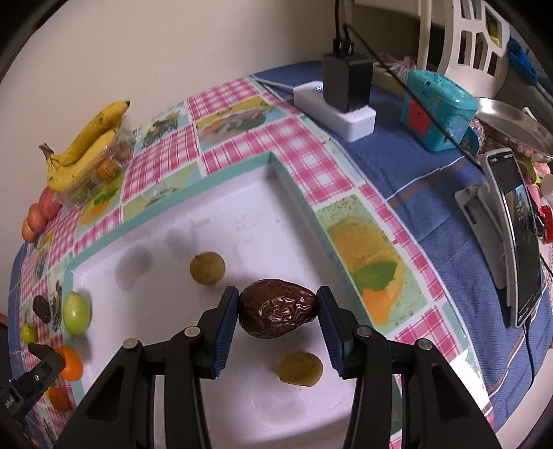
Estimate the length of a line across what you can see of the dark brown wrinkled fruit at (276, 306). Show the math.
Actual size ≈ 3.3 cm
Endpoints: (262, 279), (289, 332)
Size in pixels = √((289 - 262)² + (332 - 279)²) = 59 px
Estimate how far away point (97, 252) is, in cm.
17.7
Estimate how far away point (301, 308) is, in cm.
10.8
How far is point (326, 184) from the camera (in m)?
0.18
